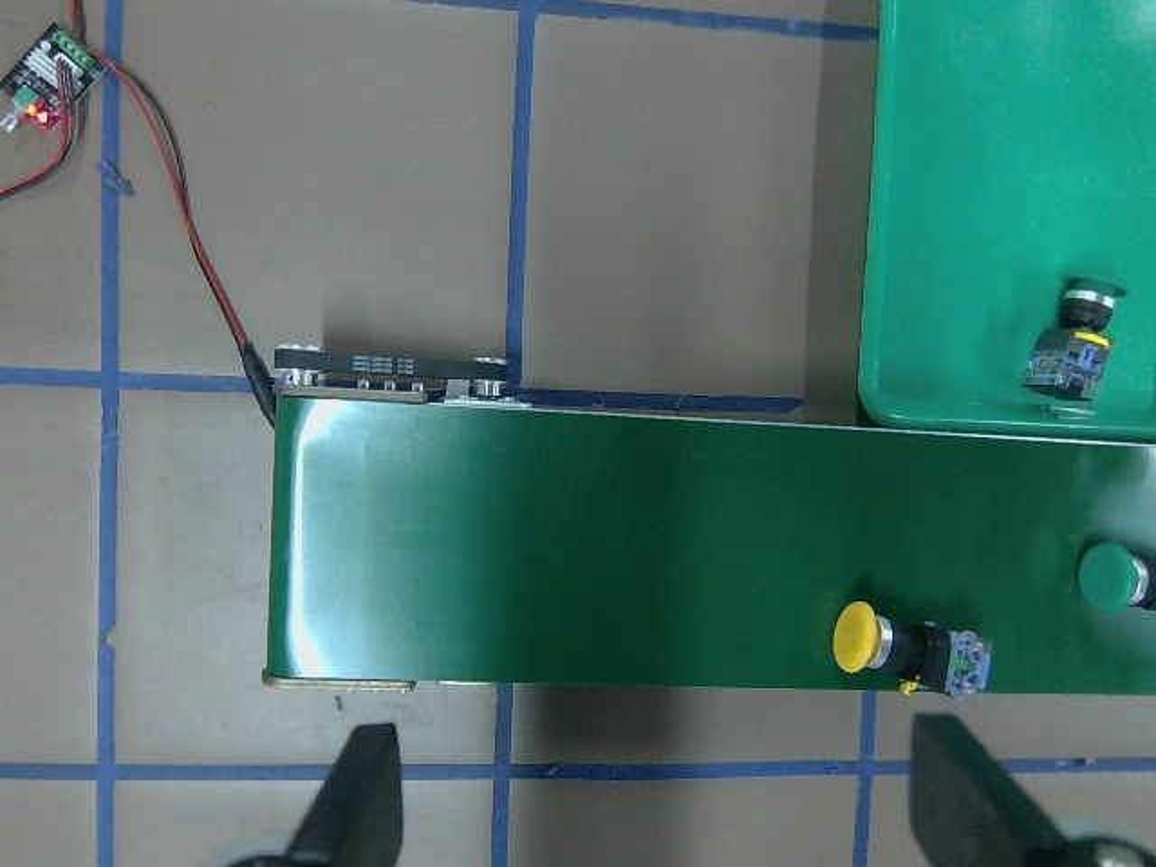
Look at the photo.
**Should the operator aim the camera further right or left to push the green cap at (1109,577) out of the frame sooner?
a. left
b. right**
a

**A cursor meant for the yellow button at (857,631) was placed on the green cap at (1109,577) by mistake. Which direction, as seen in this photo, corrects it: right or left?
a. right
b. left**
b

